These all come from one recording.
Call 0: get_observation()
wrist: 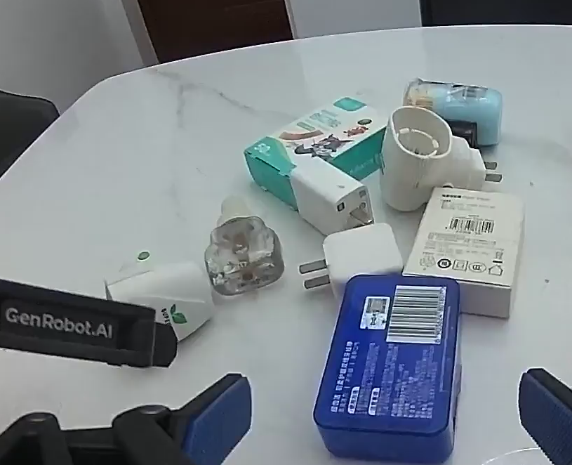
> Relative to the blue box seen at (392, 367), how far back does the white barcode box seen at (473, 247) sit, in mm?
49 mm
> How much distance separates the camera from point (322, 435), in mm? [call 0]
215 mm
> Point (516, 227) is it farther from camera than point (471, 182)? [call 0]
nope
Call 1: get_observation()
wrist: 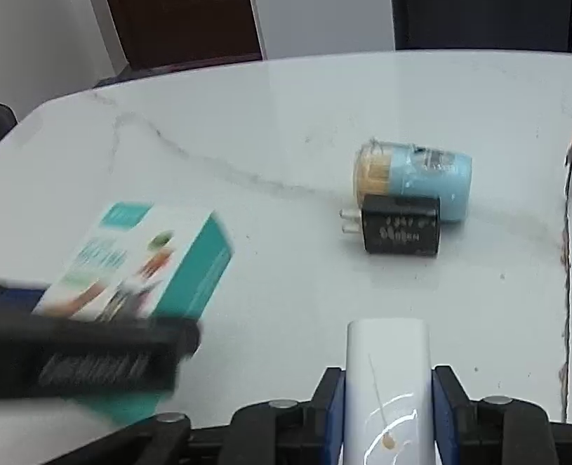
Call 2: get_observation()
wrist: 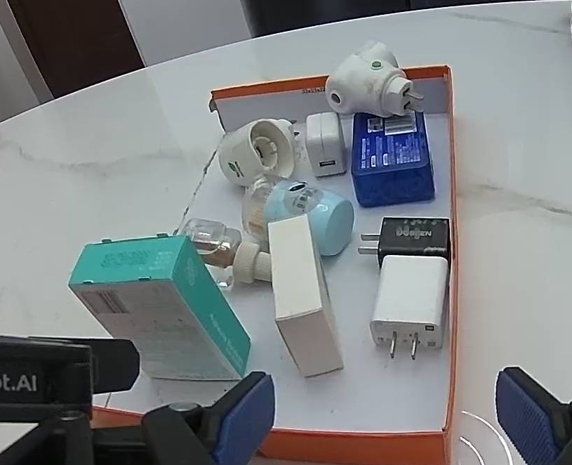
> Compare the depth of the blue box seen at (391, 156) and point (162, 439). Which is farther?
the blue box seen at (391, 156)
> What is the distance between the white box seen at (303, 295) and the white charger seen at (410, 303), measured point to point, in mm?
65 mm
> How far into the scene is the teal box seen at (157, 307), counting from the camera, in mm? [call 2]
268 mm
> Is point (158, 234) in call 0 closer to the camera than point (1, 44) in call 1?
yep
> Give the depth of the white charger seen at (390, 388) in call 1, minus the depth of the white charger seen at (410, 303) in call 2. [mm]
-166 mm
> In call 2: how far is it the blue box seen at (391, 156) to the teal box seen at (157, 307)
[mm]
203 mm
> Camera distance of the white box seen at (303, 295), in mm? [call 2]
272 mm
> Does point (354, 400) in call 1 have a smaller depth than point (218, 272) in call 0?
yep
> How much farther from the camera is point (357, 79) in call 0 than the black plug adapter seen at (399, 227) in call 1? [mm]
212 mm
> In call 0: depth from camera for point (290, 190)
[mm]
359 mm
